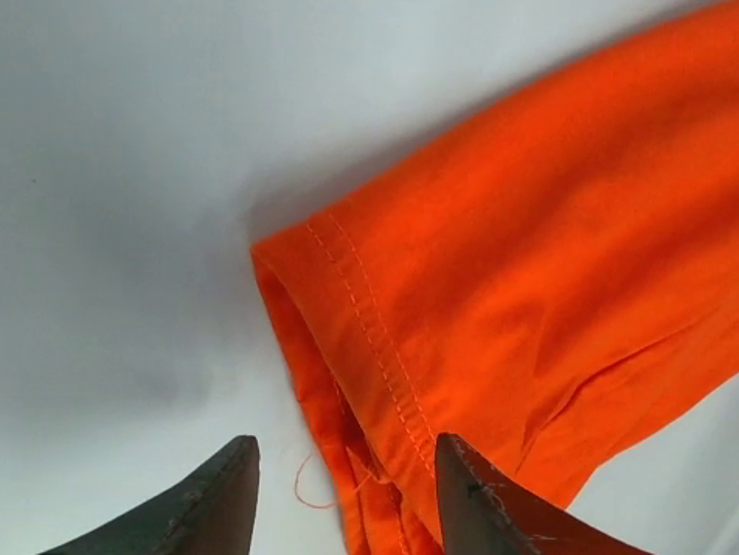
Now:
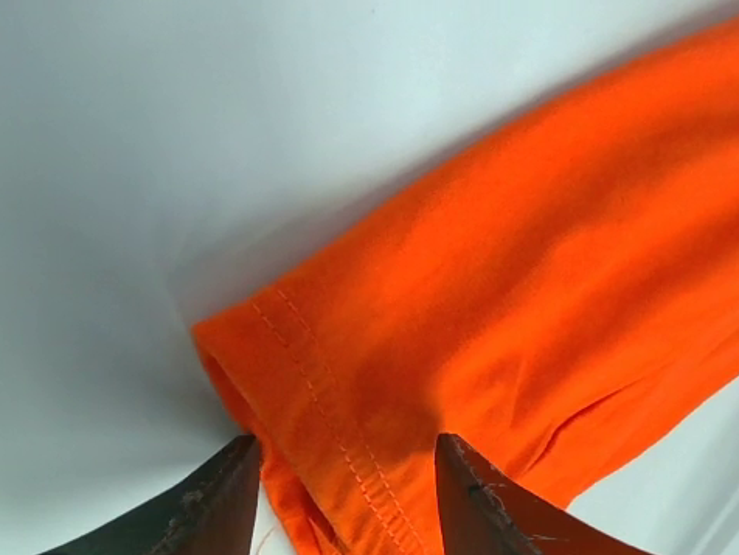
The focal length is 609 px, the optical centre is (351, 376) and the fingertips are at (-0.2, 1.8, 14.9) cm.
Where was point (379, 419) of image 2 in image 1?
[414, 342]
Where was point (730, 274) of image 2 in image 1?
out of view
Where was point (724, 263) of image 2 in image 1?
out of view
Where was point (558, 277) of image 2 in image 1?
[578, 227]
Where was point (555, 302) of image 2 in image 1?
[575, 251]
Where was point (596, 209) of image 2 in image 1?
[614, 166]
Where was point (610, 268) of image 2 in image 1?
[631, 226]
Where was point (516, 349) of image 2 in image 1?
[539, 293]
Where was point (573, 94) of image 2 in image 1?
[590, 59]
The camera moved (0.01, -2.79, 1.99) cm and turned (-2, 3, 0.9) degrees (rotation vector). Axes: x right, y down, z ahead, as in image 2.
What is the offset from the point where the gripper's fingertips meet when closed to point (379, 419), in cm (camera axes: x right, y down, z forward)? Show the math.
In image 1: (414, 342)
Lens distortion: small
Corrected for the turn = (414, 342) rotated by (2, -3, -0.9) degrees = (381, 320)
Parallax in y = 320 - 419 = -99 px
Pixels from centre = 320 - 376 = -56 px
Depth = (focal length · move down - pixels from centre · move ahead) / parallax = (609 · (-2.79) - (-56) · 1.99) / (-99) = (-1699.11 - (-111.44)) / (-99) = -1587.67 / (-99) = 16.0 cm
Right of the camera = (x - centre x) · depth / focal length = (379 - 351) · 16.0 / 609 = 0.7 cm
Down from the camera = (y - centre y) · depth / focal length = (419 - 376) · 16.0 / 609 = 1.1 cm
From the fingertips = (right, down, depth) - fingertips = (0.7, 1.1, 16.0) - (-0.2, 1.8, 14.9) = (0.9, -0.7, 1.1) cm
Is that point where the fingertips would close? maybe
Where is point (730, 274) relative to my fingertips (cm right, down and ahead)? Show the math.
In image 1: out of view, so can't triangulate
Estimated depth ≈ 21.6 cm
Right of the camera ≈ 13.6 cm
Down from the camera ≈ -3.7 cm
From the fingertips = (right, down, depth) - fingertips = (13.6, -3.7, 21.6) - (-0.2, 1.8, 14.9) = (13.8, -5.5, 6.7) cm
Is that point where the fingertips would close? no
